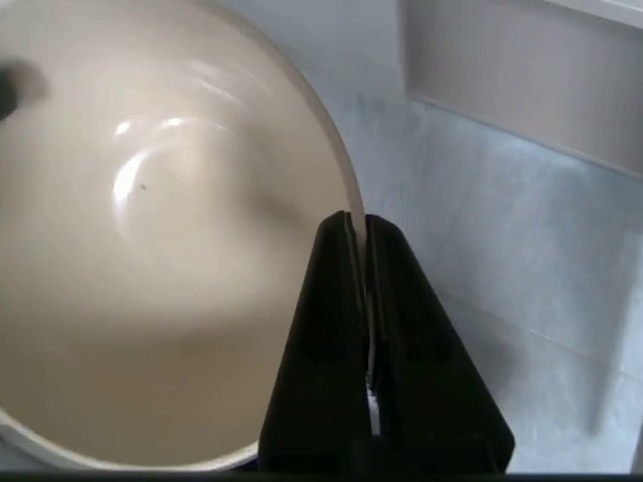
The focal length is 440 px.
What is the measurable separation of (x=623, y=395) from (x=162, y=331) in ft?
2.467

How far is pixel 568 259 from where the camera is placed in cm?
69.1

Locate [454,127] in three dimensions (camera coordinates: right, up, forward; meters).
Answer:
(0.223, 0.189, 0.732)

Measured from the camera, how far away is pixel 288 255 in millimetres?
175

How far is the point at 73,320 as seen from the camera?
0.184 metres

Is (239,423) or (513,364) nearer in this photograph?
(239,423)

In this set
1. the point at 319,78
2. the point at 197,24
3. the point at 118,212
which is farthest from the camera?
the point at 319,78

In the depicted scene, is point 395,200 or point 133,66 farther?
point 395,200

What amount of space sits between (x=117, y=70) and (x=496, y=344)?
0.693m

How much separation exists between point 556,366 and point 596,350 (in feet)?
0.216

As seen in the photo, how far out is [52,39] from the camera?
14.6cm

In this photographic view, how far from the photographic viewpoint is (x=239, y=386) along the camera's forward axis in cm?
16.5

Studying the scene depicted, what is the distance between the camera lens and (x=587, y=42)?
0.587m

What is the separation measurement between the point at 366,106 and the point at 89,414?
692mm

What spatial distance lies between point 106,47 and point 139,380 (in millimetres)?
126

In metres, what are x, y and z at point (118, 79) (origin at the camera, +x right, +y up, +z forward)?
(-0.076, 0.060, 0.164)

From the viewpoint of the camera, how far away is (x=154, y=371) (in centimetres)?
17.9

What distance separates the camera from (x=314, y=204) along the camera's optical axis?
0.525 ft

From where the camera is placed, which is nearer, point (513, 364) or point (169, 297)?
point (169, 297)

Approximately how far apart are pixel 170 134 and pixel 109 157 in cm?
2.9

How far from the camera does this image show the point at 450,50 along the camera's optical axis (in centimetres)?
63.1

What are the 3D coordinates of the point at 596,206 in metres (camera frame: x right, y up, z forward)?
(0.433, 0.054, 0.684)

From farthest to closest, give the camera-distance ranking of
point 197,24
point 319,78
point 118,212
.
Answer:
1. point 319,78
2. point 118,212
3. point 197,24
